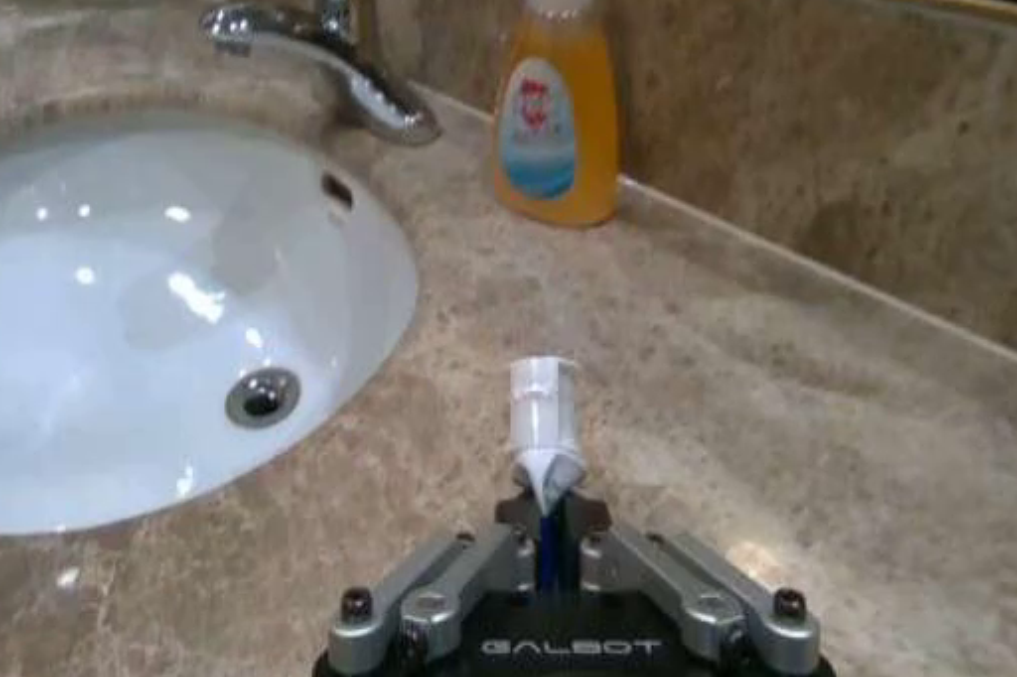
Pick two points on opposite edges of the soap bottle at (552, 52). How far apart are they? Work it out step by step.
Real size ≈ 6.2 cm
Edge pixels: (511, 52), (606, 52)
Apparent size = 606 - 511 = 95 px
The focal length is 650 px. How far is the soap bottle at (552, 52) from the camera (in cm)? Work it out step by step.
Depth = focal length * real size / apparent size = 650 * 6.2 / 95 = 42.4 cm
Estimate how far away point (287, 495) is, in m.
0.273
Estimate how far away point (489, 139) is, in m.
0.546
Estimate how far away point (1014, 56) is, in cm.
32.3
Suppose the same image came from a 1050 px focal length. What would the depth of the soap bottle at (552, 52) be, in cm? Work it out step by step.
Depth = focal length * real size / apparent size = 1050 * 6.2 / 95 = 68.5 cm
